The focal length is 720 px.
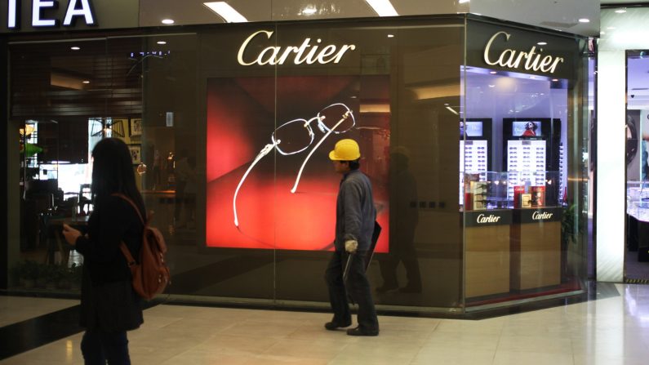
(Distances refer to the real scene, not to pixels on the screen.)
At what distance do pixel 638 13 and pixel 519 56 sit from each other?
94.6 inches

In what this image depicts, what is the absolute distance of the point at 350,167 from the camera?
6.01 m

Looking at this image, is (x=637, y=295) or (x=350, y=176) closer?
(x=350, y=176)

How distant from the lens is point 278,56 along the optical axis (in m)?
7.37

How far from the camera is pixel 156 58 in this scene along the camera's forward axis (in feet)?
25.3

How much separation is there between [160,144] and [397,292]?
117 inches

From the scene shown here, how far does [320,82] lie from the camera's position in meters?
7.30

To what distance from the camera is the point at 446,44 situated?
6.95 m

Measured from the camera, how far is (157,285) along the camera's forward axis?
373 centimetres

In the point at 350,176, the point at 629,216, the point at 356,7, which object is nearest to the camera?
the point at 350,176

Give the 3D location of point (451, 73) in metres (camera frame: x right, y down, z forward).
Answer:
(1.23, -1.05, 6.93)

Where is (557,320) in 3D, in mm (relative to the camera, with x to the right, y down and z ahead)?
(2154, 1277, 6648)

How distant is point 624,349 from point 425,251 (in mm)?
2061

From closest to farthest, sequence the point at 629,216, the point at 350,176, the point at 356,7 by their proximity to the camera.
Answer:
the point at 350,176 < the point at 356,7 < the point at 629,216

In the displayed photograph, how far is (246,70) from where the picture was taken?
294 inches

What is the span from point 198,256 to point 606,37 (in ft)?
18.4

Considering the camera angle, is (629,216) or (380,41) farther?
(629,216)

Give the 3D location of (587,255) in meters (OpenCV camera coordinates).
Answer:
(3.04, 0.85, 8.30)

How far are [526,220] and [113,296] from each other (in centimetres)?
508

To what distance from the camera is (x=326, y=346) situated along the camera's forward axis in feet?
18.5

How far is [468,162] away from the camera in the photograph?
7.10 m

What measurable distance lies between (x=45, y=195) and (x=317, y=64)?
11.6 ft

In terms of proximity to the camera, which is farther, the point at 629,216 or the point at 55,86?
the point at 629,216
